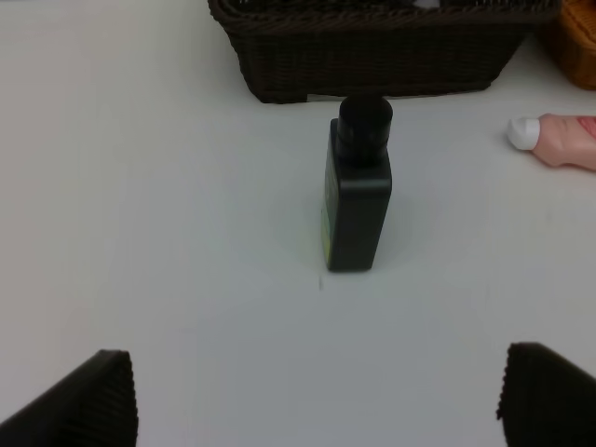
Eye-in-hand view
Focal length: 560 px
**I want to know how far point (449, 31) is from the camera. Report lengths in mm. Format: JSON**
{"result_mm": 476}

**When you look at this photo, can you tell me which of the two, point (199, 196) or point (374, 122), is positioned farther away from the camera that took it? Format: JSON**
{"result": "point (199, 196)"}

**Can you tell how far point (192, 96) is from the camera? Report lengths in mm. Format: JSON**
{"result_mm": 532}

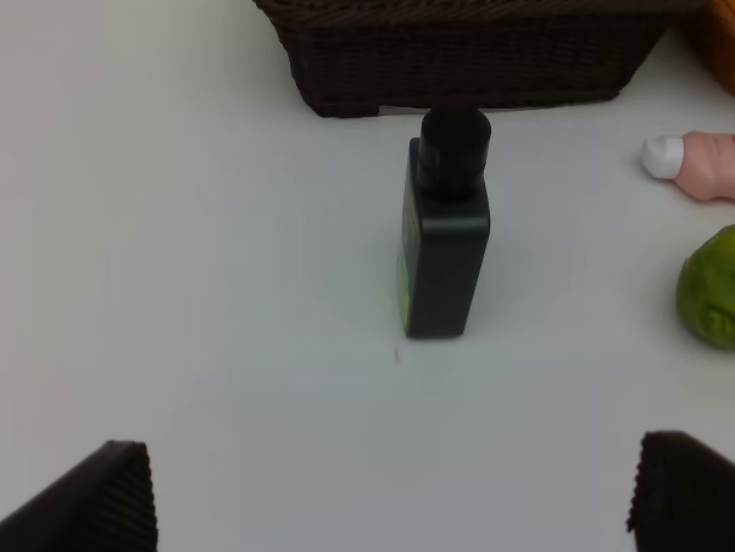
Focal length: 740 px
**I want to know how far point (558, 291) is from the camera. Report lengths in mm. Format: JSON**
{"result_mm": 441}

**When you look at this photo, can you tell me which of the two, point (335, 16) or point (521, 485), is positioned farther away from the camera that took it? Format: JSON**
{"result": "point (335, 16)"}

**Can you tell how far point (190, 324) is from the camera? Report lengths in mm. Format: JSON**
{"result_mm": 419}

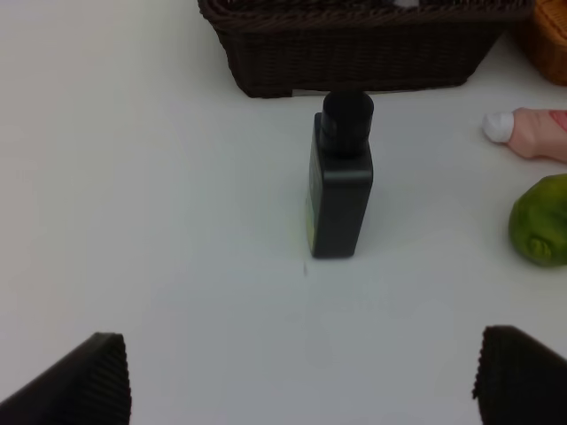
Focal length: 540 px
**I want to know how far point (160, 284) is from the camera. Report lengths in mm. Format: JSON**
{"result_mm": 405}

**When you look at this photo, can you tell me which of the two, point (523, 74) or point (84, 134), is positioned farther away from the camera that took it? Format: JSON**
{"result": "point (523, 74)"}

**Can you tell how far point (480, 181) is from the camera? Report lengths in mm. Format: JSON**
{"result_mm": 483}

